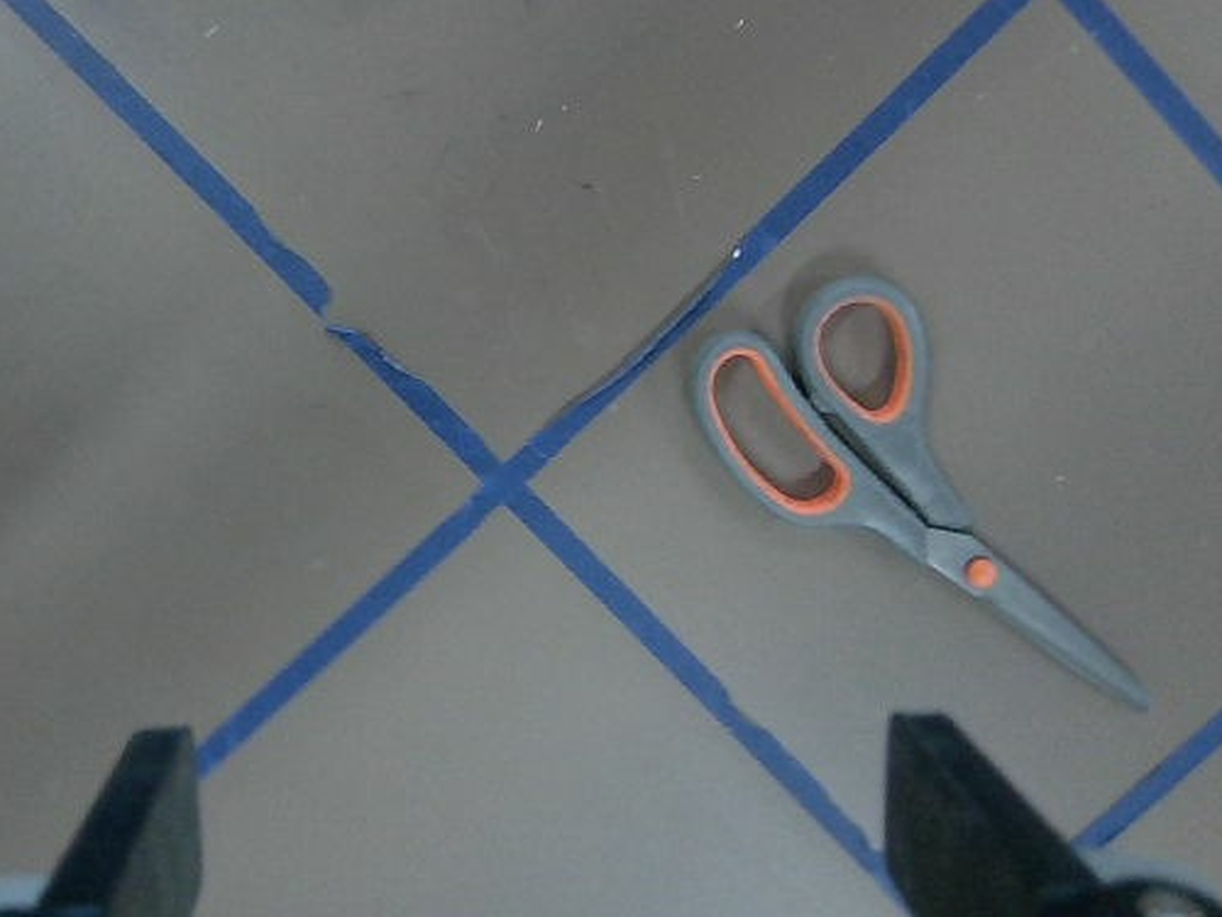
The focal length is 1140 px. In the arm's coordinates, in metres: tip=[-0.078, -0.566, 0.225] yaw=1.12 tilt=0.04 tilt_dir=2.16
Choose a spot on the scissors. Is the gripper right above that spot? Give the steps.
Scissors: at (888, 487)
Going straight down, the gripper lands at: (478, 461)
Offset right in the picture ≈ 0.138 m
Offset up in the picture ≈ -0.013 m
Picture right, in the arm's axes = (cos(yaw), sin(yaw)) = (cos(1.12), sin(1.12)) = (0.436, 0.900)
Picture up, in the arm's axes = (-sin(yaw), cos(yaw)) = (-0.900, 0.436)
Move = offset right · picture right + offset up · picture up = 0.138 · (0.436, 0.900) + (-0.013) · (-0.900, 0.436) = (0.072, 0.119) m
Target = tip + move = (-0.078, -0.566) + (0.072, 0.119) = (-0.006, -0.447) m
Distance to move = √(0.072² + 0.119²) = 0.139 m
Lined up (within 0.02 m)? 0.139 ≥ 0.02, so no
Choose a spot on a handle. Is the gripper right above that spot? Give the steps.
Handle: at (888, 426)
Going straight down, the gripper lands at: (478, 461)
Offset right in the picture ≈ 0.135 m
Offset up in the picture ≈ 0.009 m
Picture right, in the arm's axes = (cos(yaw), sin(yaw)) = (cos(1.12), sin(1.12)) = (0.436, 0.900)
Picture up, in the arm's axes = (-sin(yaw), cos(yaw)) = (-0.900, 0.436)
Move = offset right · picture right + offset up · picture up = 0.135 · (0.436, 0.900) + 0.009 · (-0.900, 0.436) = (0.051, 0.125) m
Target = tip + move = (-0.078, -0.566) + (0.051, 0.125) = (-0.027, -0.441) m
Distance to move = √(0.051² + 0.125²) = 0.135 m
Lined up (within 0.02 m)? 0.135 ≥ 0.02, so no
